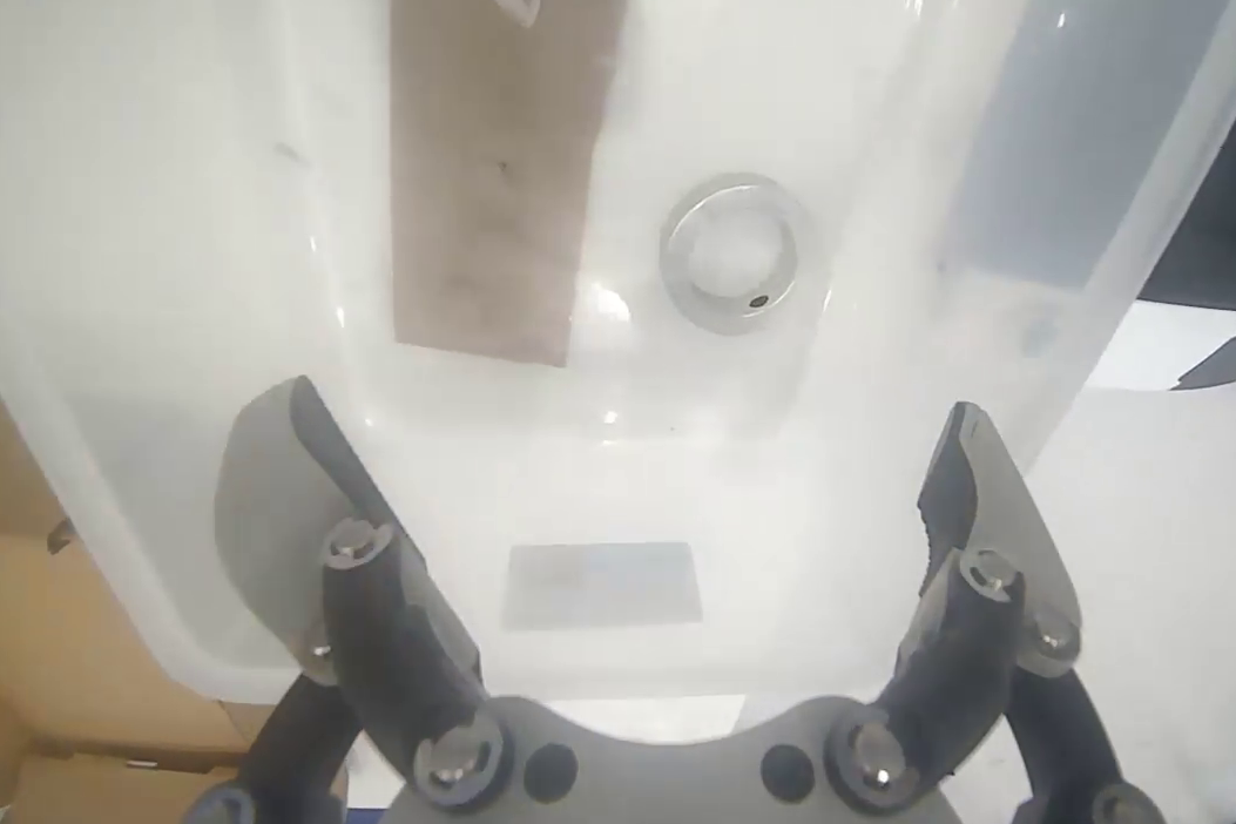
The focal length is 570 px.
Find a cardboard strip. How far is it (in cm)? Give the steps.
Position in the image: (491, 152)
Edges: (389, 53), (615, 65)
Size in the image = sqrt((615 - 389)^2 + (65 - 53)^2) = 226 px
Physical size: about 6.4 cm
Distance = focal length * physical size / size in the image = 570 * 6.4 / 226 = 16.1 cm
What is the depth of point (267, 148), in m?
0.163
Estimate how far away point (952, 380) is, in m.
0.227
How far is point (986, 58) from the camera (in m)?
0.166
